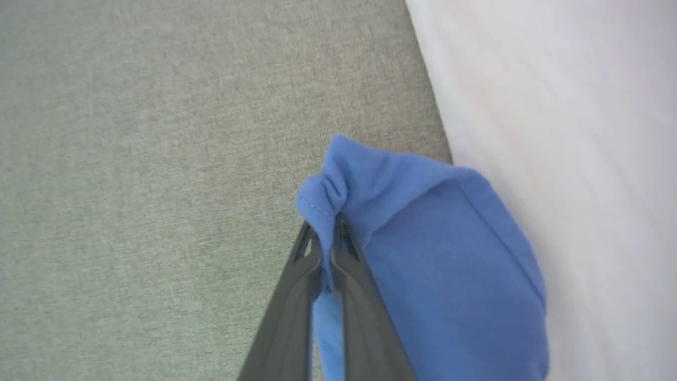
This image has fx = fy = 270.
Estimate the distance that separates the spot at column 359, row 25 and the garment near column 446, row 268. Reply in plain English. Between the spot at column 359, row 25 and the garment near column 446, row 268, the distance is 5.5 inches.
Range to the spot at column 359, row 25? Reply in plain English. The spot at column 359, row 25 sits 6.1 inches from the camera.
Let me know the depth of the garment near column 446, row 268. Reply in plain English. The scene depth at the garment near column 446, row 268 is 4.5 inches.
